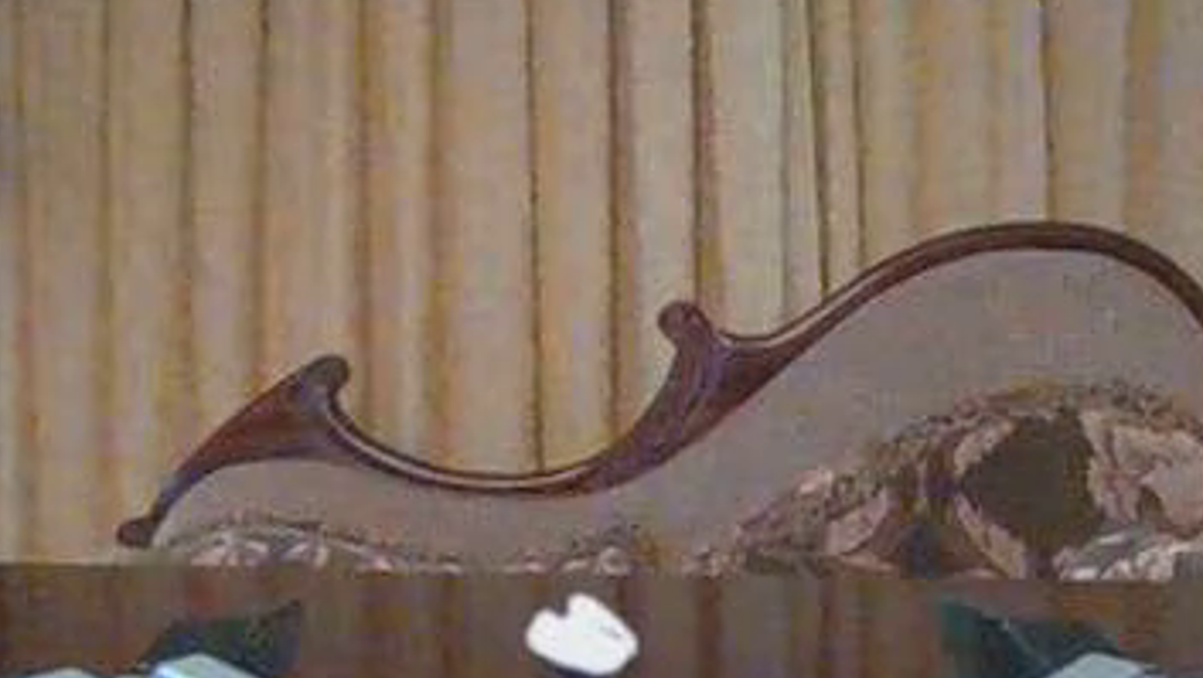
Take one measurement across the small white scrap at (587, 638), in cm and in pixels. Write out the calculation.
Real span ≈ 4.8 cm
Edges: (537, 613), (629, 659)
Apparent span = sqrt((629 - 537)^2 + (659 - 613)^2) = 103 px
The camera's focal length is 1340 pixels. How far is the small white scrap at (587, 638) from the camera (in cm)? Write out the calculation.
Depth = focal length * real span / apparent span = 1340 * 4.8 / 103 = 62.4 cm
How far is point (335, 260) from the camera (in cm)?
262.6
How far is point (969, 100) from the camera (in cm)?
248.2
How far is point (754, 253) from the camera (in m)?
2.478
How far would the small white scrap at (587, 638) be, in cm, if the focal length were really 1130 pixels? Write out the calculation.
Depth = focal length * real span / apparent span = 1130 * 4.8 / 103 = 52.7 cm
